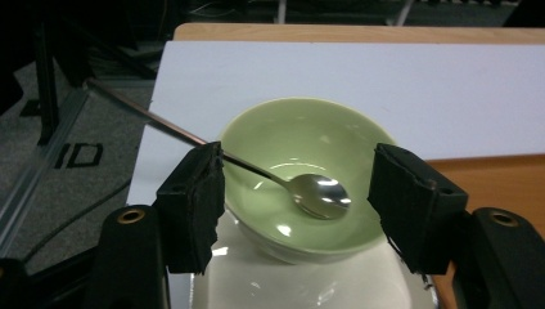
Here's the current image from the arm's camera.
which one is more distant the spoon at (319, 195) or the spot at pixel (522, 115)
Answer in a sentence. The spot at pixel (522, 115) is farther.
Would the bowl at (309, 140) be more than 32cm from the camera in this shot? no
Quick one: depth of the spot at pixel (248, 214)? Tell me briefly. About 19.9cm.
What's the camera depth reading for the spot at pixel (528, 54)? Tell me briefly. Roughly 41.8cm.
Say the depth of the spot at pixel (477, 53). Tell me briefly. Depth: 41.0cm.
Depth to the spot at pixel (405, 157), please. Tell me briefly. 8.8cm or so.
